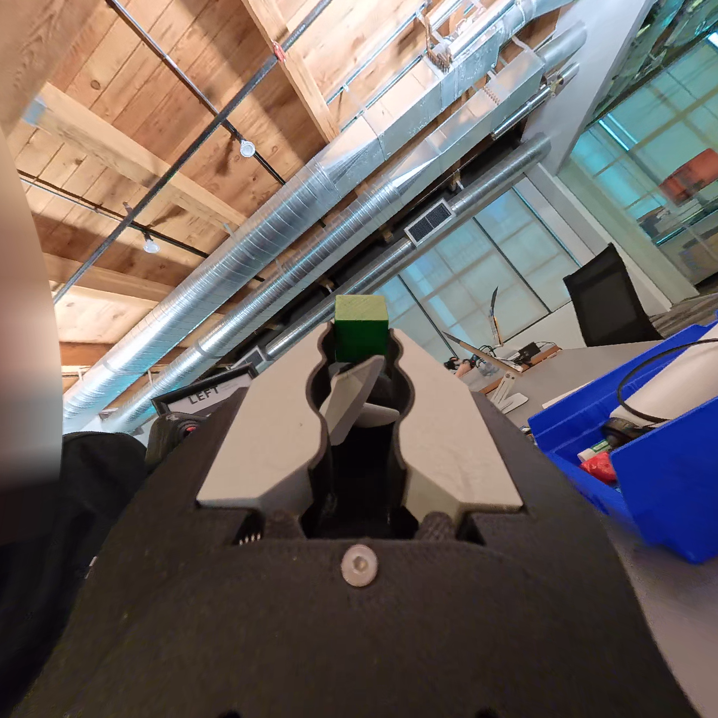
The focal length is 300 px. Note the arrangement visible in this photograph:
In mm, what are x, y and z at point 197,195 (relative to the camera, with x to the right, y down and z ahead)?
(-1363, -1378, 2544)

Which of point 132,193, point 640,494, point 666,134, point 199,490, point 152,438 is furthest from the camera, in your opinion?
point 666,134

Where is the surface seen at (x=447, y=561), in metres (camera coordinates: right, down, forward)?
(0.015, 0.034, 0.050)

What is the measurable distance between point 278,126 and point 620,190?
4.484 metres

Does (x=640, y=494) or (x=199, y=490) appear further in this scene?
(x=640, y=494)

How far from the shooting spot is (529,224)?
187.05 inches

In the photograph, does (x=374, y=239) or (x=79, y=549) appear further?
(x=374, y=239)

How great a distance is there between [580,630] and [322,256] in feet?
11.993

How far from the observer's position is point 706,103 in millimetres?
3713

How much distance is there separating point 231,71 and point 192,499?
3.039 metres

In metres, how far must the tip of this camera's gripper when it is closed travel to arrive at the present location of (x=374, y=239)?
5.229

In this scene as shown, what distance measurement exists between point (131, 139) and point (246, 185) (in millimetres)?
980

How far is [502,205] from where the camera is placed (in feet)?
15.977

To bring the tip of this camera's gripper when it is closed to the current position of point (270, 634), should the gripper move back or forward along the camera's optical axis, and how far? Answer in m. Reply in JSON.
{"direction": "back", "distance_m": 0.110}

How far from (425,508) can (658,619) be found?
0.937 feet

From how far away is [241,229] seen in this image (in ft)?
9.324

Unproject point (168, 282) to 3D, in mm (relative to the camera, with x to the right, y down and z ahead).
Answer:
(-2223, -886, 3507)

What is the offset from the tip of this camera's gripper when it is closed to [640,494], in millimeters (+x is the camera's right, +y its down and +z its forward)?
(216, 119, 80)

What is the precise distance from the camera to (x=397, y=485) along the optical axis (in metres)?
0.076

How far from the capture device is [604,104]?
381.8 centimetres

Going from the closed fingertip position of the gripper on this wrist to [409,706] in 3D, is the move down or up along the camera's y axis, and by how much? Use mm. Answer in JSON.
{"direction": "down", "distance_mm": 57}

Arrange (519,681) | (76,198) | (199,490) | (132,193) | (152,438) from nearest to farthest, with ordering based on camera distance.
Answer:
(519,681)
(199,490)
(152,438)
(76,198)
(132,193)

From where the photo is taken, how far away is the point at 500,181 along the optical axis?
165.96 inches

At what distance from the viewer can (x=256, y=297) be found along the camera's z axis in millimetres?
3658

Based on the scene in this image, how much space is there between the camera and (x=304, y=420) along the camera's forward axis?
0.082m

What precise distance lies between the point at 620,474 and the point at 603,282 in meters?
1.468
